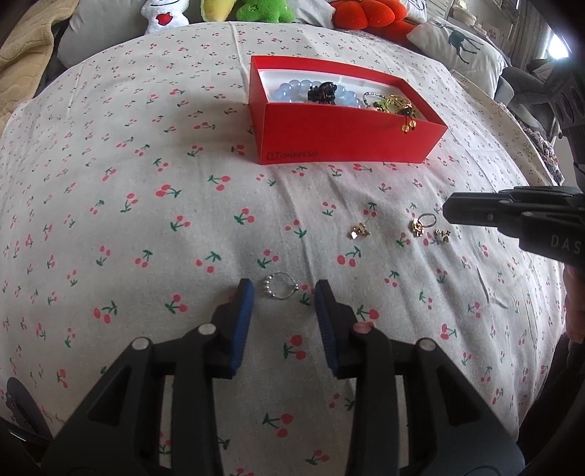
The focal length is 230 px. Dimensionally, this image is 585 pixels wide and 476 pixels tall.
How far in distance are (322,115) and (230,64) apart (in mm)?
222

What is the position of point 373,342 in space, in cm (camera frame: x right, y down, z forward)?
(3.2, 4.0, 6.9)

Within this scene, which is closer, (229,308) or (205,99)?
(229,308)

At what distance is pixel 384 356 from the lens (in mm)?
61

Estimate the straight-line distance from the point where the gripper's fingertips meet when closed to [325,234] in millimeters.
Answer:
44

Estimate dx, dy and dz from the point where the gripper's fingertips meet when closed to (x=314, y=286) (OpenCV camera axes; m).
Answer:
(0.018, -0.004, -0.008)

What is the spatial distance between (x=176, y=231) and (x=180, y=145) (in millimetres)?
80

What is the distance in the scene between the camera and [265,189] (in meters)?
0.151

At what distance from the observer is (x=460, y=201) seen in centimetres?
11.2

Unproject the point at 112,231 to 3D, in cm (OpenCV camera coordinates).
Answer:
(-11.2, 0.0, 11.7)

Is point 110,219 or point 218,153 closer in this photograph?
point 110,219

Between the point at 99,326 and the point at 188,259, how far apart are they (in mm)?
73

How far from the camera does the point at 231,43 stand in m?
0.265

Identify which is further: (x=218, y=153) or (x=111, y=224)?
(x=218, y=153)

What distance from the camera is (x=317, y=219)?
147mm

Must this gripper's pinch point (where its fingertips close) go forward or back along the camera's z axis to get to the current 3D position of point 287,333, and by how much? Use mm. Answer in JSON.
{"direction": "back", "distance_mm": 23}

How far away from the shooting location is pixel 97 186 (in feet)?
0.430

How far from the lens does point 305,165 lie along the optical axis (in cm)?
17.3

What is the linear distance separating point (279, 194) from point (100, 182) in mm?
145

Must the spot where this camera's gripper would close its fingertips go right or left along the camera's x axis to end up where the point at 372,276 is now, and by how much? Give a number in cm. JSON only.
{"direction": "right", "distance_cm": 5.7}

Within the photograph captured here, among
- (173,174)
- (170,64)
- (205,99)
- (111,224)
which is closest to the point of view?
(111,224)

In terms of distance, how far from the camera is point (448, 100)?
1.130 ft

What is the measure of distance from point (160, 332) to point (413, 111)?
278mm

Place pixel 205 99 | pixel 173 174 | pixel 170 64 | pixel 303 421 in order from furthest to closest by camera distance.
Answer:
pixel 170 64 > pixel 205 99 > pixel 173 174 > pixel 303 421

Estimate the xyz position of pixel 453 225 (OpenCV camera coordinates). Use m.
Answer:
(0.155, -0.005, 0.162)

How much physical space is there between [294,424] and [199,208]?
134mm

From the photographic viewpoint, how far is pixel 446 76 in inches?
14.89
